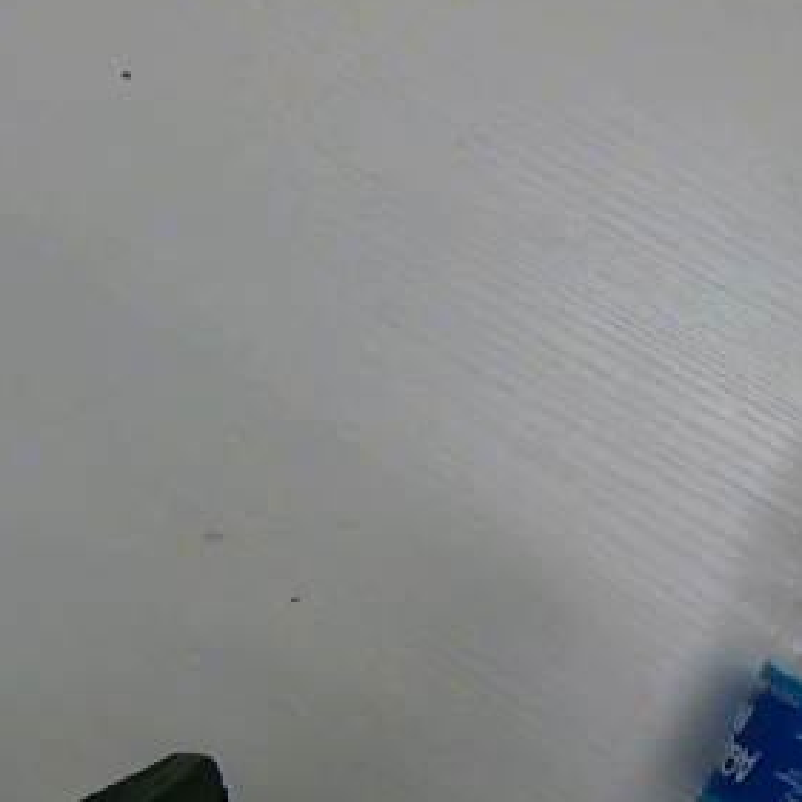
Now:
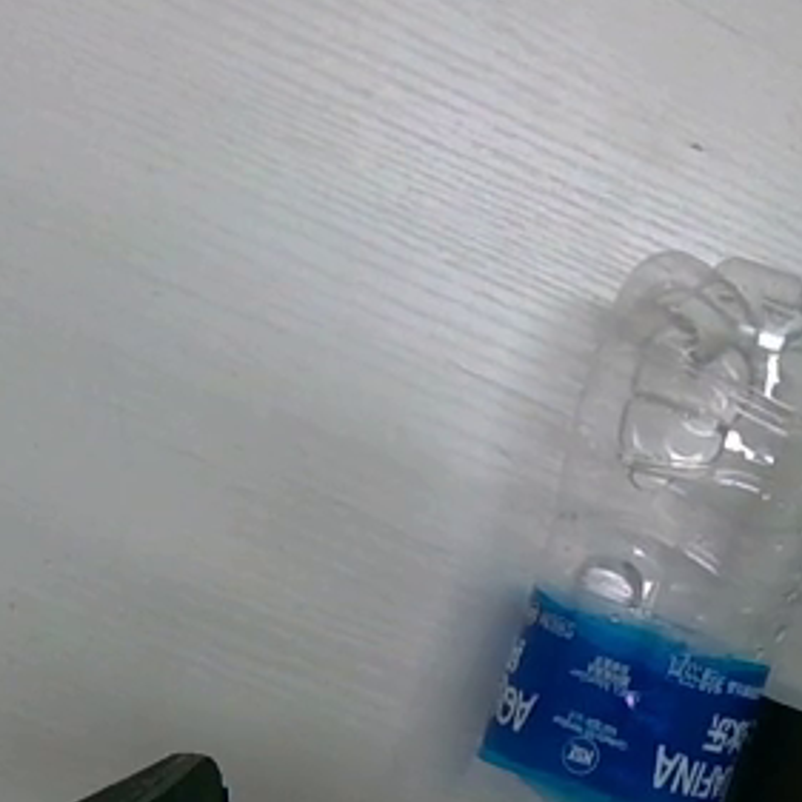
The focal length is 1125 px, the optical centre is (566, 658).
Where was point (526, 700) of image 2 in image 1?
[750, 756]
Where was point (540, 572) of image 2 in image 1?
[769, 654]
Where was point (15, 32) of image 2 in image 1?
[408, 178]
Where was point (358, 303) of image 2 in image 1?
[641, 412]
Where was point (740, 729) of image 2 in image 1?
out of view
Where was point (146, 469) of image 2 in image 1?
[449, 526]
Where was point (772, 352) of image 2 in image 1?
out of view
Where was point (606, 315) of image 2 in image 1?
out of view
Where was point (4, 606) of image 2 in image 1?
[315, 624]
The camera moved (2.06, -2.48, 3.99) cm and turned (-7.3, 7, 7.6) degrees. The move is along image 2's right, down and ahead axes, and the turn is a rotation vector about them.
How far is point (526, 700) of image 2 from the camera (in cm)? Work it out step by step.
Match in image 1: (750, 756)
Lens distortion: small
Without the rotation = (750, 756) rotated by (7.3, -7, -7.6) degrees = (613, 597)
Parallax in y = 597 − 700 = -103 px
Pixels from centre = 597 − 658 = -61 px
Depth = (focal length × move down − pixels from centre × move ahead) ÷ parallax = (1125 × (-2.48) − (-61) × 3.99) ÷ (-103) = (-2790 − (-243.39)) ÷ (-103) = -2546.61 ÷ (-103) = 24.7 cm
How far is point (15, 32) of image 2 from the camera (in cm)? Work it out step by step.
Match in image 1: (408, 178)
Lens distortion: too large to triangulate
Depth by eye ≈ 24.2 cm
